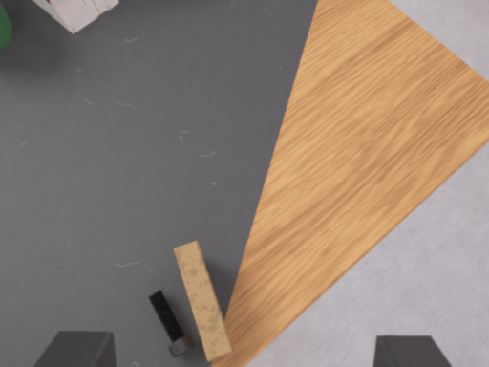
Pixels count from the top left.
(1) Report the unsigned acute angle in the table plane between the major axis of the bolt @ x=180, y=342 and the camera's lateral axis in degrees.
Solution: 58
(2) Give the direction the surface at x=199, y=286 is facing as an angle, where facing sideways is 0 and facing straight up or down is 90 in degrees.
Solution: 90
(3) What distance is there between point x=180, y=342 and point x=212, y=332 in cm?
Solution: 2.7
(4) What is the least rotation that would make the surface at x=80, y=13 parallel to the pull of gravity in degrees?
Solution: 32
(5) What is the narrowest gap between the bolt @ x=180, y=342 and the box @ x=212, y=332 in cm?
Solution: 0.4
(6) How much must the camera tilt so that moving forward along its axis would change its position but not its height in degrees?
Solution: 67
